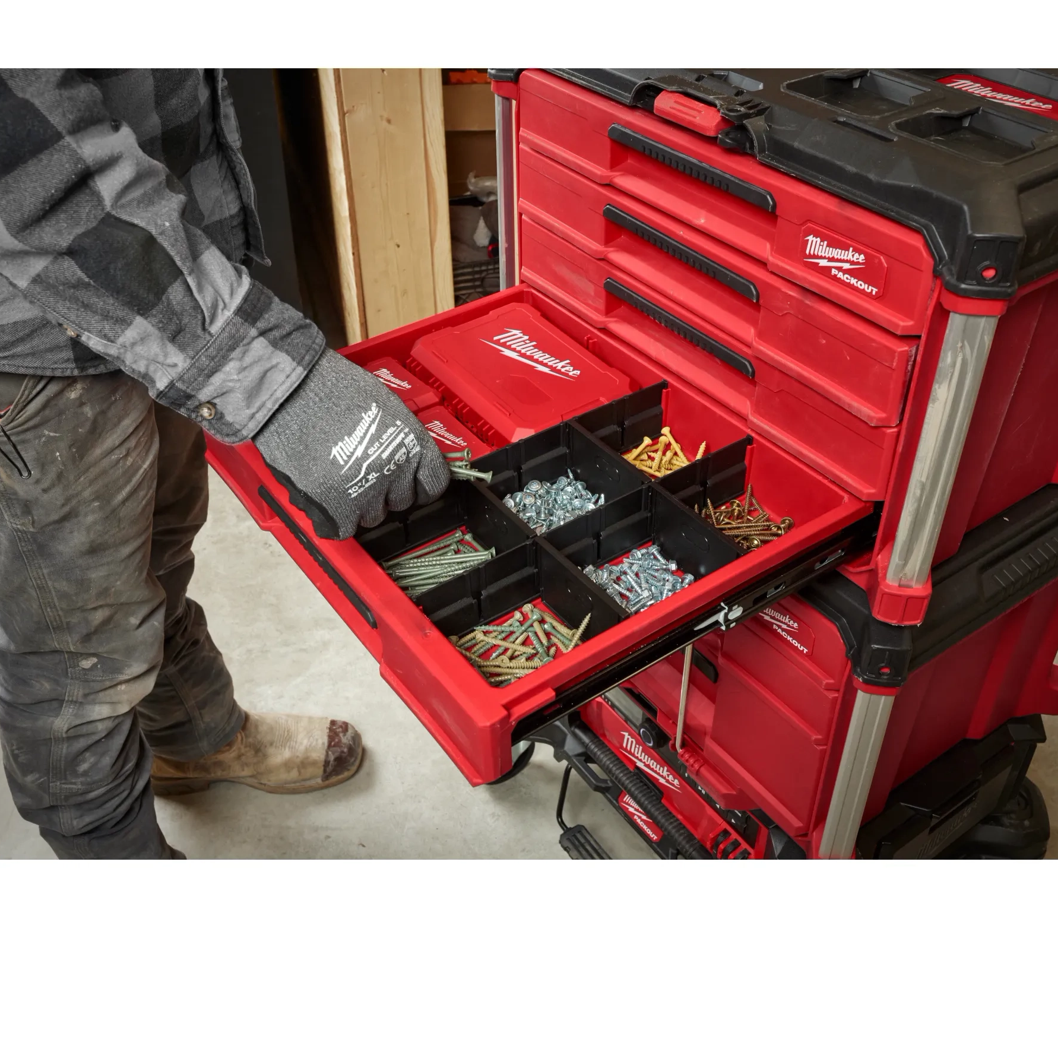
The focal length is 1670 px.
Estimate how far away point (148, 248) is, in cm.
132.1
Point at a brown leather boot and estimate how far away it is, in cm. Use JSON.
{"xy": [269, 756], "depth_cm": 207.8}
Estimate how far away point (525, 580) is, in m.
1.504
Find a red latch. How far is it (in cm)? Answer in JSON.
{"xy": [690, 113], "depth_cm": 149.5}
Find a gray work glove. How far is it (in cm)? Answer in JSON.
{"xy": [349, 450], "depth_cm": 141.6}
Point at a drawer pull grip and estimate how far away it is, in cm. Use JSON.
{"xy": [693, 167], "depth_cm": 152.0}
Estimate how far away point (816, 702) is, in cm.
162.8
